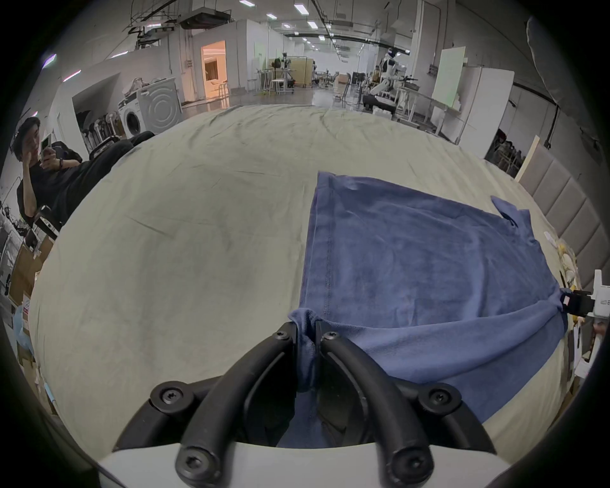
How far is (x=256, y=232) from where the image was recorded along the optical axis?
185 millimetres

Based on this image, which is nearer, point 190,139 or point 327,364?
point 327,364

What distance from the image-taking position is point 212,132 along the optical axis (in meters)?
0.406

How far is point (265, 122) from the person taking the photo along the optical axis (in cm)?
43.8

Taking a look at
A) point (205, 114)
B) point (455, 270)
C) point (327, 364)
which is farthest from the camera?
point (205, 114)

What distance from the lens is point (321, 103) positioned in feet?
10.565

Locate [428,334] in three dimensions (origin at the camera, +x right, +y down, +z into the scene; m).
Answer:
(0.104, 0.076, 0.119)

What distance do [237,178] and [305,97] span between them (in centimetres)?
498.2

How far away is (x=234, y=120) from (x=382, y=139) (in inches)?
18.19

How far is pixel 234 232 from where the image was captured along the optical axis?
0.185 metres

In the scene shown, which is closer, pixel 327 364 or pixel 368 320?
pixel 327 364

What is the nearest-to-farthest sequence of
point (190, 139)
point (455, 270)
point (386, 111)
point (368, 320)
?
point (368, 320) → point (455, 270) → point (190, 139) → point (386, 111)

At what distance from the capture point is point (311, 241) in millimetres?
178

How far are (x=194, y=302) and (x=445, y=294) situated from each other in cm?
24.0

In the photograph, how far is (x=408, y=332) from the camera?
0.121 m

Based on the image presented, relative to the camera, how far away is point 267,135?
0.366 meters

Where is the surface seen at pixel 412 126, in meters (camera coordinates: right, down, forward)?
(2.112, -2.330, 2.642)

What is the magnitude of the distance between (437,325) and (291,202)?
0.677 feet

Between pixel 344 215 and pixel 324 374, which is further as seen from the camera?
pixel 344 215

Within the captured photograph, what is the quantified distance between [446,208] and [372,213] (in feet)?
0.445

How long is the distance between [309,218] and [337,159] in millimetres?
167

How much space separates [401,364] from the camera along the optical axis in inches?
4.11

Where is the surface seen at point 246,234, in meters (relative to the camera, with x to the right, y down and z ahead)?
(-0.062, -0.011, 0.183)
